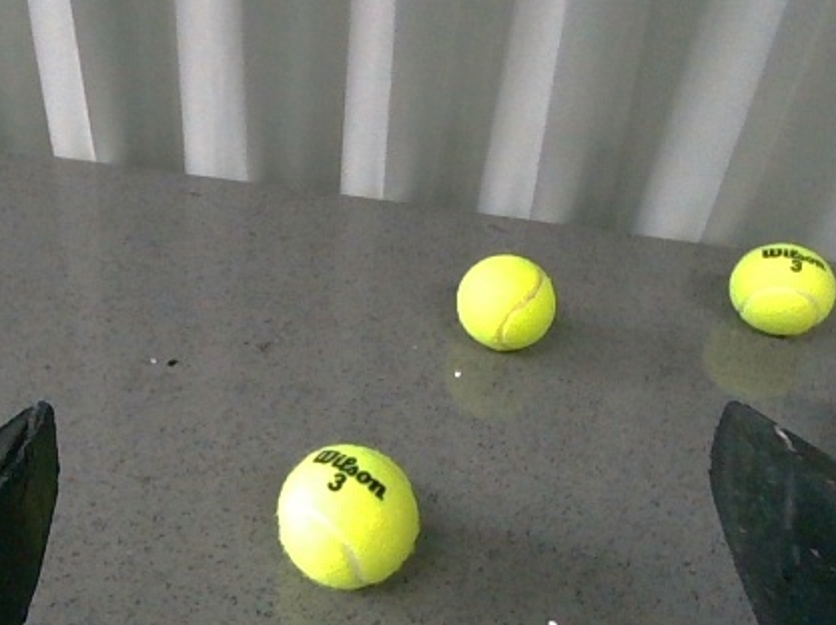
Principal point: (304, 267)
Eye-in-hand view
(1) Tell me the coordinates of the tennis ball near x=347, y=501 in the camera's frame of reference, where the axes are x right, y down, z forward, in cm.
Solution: (2.0, 10.5, 36.1)
